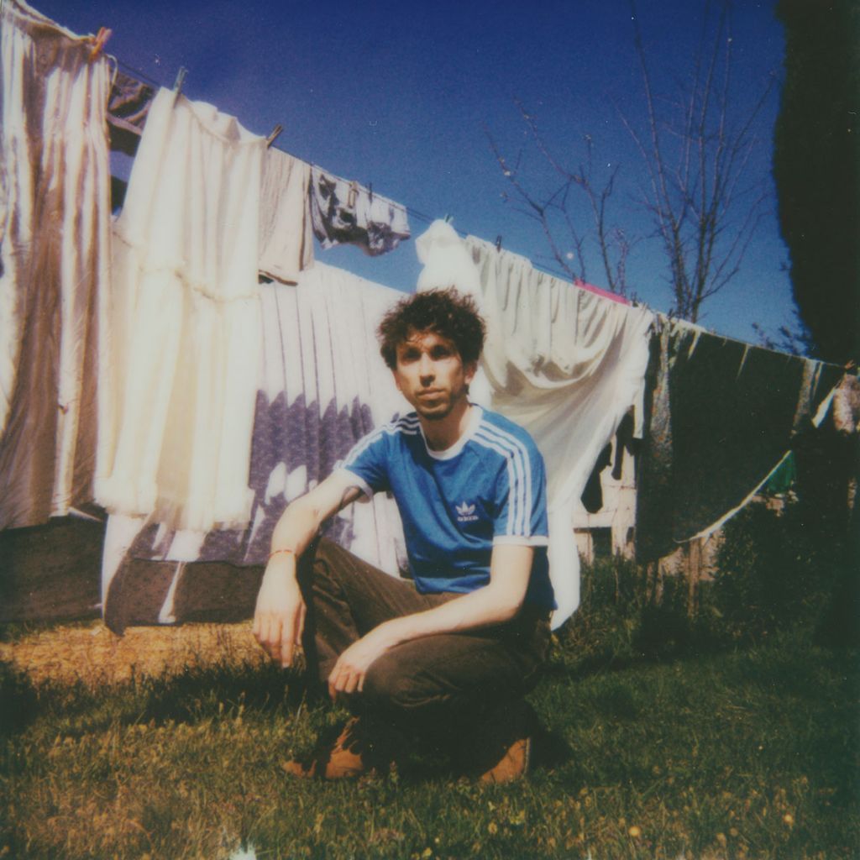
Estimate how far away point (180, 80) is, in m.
2.385
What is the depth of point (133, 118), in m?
2.322
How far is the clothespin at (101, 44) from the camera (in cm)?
213.3
